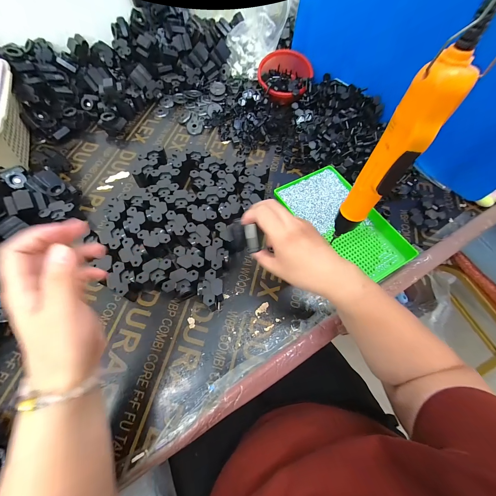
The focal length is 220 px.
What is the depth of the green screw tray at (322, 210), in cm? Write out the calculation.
Opposite edges: (298, 178), (393, 272)
True size across the line of sight ≈ 26.0 cm
Size in the image = √((393 − 298)² + (272 − 178)²) = 134 px
Distance from the camera = focal length × true size / size in the image = 220 × 26.0 / 134 = 42.7 cm
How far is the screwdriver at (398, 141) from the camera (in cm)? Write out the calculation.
Opposite edges: (473, 50), (334, 237)
True size across the line of sight ≈ 23.8 cm
Size in the image = √((473 − 334)² + (237 − 50)²) = 233 px
Distance from the camera = focal length × true size / size in the image = 220 × 23.8 / 233 = 22.5 cm
